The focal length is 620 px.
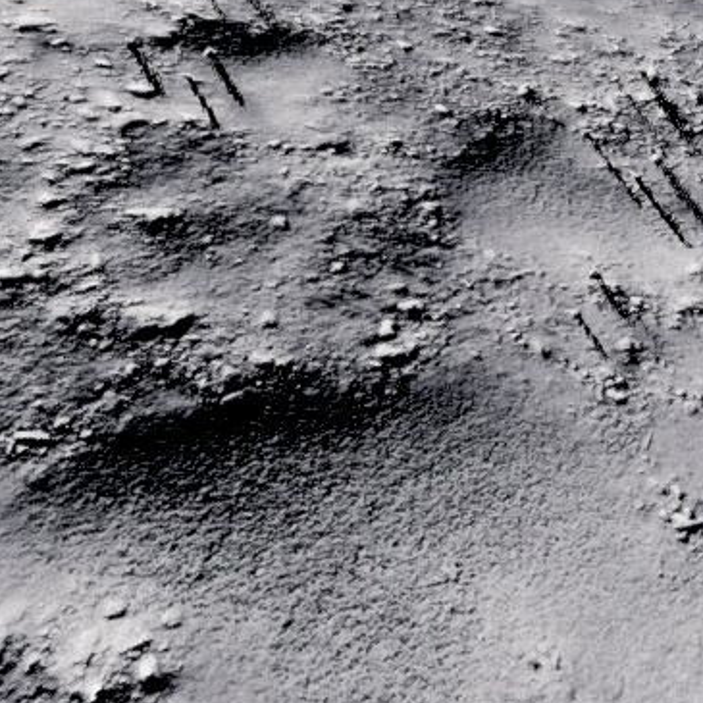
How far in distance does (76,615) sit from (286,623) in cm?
39

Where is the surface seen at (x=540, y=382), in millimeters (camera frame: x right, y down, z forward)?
(517, 98, 1757)

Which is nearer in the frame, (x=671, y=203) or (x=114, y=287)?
(x=114, y=287)

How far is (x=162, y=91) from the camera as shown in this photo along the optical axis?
2.30 meters

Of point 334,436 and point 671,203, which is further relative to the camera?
point 671,203

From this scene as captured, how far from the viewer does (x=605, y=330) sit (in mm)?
1986

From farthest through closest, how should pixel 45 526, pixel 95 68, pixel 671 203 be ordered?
pixel 671 203
pixel 95 68
pixel 45 526

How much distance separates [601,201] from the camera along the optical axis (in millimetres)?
2523

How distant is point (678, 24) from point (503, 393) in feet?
11.7

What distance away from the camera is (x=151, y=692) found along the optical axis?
38.7 inches

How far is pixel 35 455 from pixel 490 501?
1.02 meters

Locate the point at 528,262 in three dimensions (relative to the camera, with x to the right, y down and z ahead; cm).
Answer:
(57, -27, 213)

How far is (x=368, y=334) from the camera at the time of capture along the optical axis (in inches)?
68.0

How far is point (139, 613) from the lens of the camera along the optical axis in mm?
1067

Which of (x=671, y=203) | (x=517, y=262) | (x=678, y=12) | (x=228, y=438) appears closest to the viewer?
(x=228, y=438)

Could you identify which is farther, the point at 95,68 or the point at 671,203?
the point at 671,203

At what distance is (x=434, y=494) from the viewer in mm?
1415

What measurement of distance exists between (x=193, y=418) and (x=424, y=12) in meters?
2.75

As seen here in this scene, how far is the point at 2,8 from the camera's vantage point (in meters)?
2.40

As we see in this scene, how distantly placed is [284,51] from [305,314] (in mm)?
1515

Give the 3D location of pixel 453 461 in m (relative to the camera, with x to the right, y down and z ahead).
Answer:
(0.24, 0.27, 1.49)

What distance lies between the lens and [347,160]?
7.56 ft

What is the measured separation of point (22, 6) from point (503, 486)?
8.11ft
